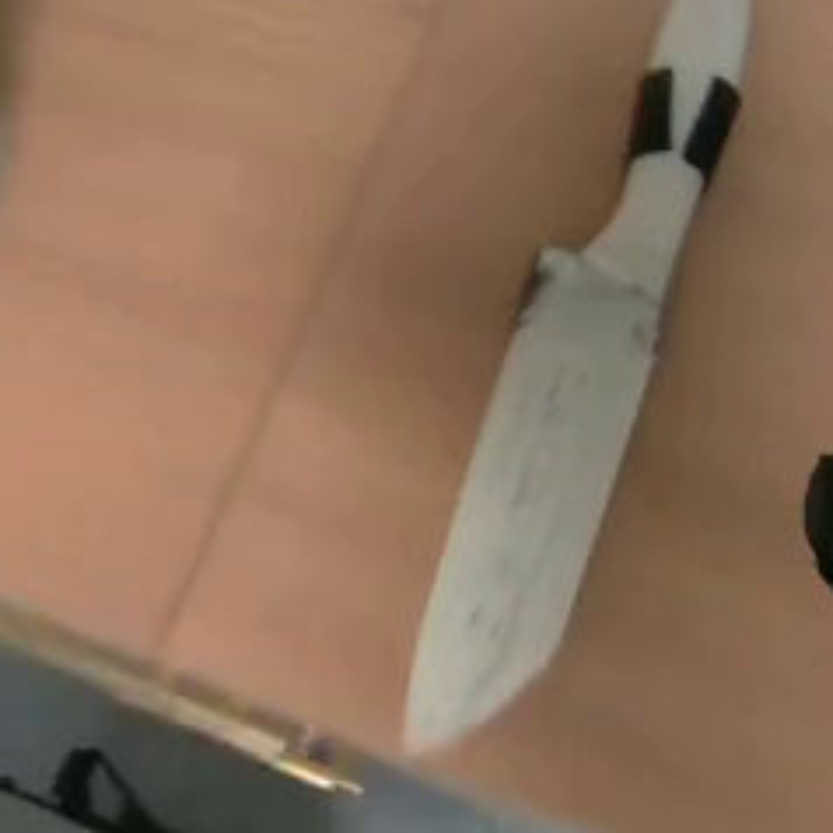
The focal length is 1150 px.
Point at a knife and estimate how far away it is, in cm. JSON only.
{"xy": [582, 344], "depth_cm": 37.2}
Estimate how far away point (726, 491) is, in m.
0.370
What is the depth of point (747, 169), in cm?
40.0
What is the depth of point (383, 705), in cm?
36.6
